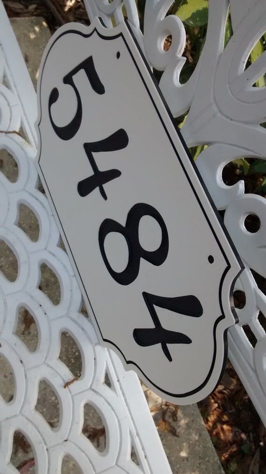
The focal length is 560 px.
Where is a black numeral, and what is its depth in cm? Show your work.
Pixel: (70, 81)
Endpoints: (59, 137), (92, 57)
Apparent span = √((92 − 59)² + (137 − 57)²) = 87 px
True span ≈ 8.4 cm
Depth = focal length × true span / apparent span = 560 × 8.4 / 87 = 54.1 cm
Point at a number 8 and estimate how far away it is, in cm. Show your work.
Pixel: (134, 243)
Endpoints: (122, 284), (145, 203)
Apparent span = √((145 − 122)² + (284 − 203)²) = 84 px
True span ≈ 7.6 cm
Depth = focal length × true span / apparent span = 560 × 7.6 / 84 = 50.7 cm
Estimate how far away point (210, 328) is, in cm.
46.2
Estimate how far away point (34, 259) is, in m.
0.612
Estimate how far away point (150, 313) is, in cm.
50.2
